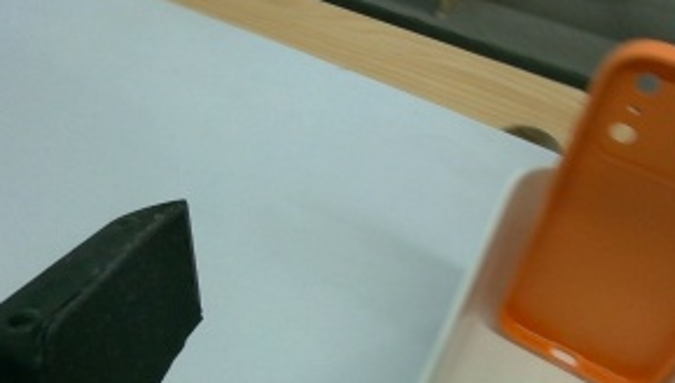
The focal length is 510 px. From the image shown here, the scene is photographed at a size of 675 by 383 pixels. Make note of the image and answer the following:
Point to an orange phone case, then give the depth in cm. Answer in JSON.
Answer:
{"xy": [673, 244], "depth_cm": 17.5}

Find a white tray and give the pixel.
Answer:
(451, 372)

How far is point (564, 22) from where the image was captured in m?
1.464

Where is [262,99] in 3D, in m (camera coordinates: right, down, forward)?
(-0.052, -0.066, 0.369)

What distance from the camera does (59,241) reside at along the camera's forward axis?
11.92 inches

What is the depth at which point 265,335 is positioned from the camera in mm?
257

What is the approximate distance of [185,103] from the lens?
0.371m

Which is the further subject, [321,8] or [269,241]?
[321,8]

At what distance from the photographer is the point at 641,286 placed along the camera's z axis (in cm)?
19.1

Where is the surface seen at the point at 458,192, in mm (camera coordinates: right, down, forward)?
(75, 1, 305)

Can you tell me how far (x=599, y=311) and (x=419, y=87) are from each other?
9.38 inches

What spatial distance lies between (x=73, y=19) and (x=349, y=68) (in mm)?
233

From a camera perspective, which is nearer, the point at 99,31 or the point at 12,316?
the point at 12,316

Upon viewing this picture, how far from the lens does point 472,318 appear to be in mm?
243

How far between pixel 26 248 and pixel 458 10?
146.7 cm

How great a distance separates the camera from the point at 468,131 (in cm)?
33.7

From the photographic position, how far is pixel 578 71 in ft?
4.326

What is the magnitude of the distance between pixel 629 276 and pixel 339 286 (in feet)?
0.461

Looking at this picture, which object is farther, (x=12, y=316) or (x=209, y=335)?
(x=209, y=335)
